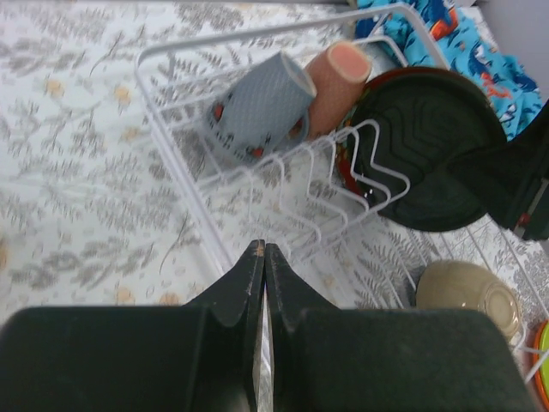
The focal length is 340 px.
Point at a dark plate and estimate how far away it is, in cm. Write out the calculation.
Position in the image: (433, 115)
Edge pixels: (408, 68), (459, 227)
Size in pixels = √((459 − 408)² + (227 − 68)²) = 167 px
Actual size ≈ 16.1 cm
Distance = focal length × actual size / size in pixels = 340 × 16.1 / 167 = 32.8 cm
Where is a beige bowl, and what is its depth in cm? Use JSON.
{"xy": [450, 283], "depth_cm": 34.9}
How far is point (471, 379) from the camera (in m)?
0.029
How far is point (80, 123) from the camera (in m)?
0.308
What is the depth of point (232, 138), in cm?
28.5
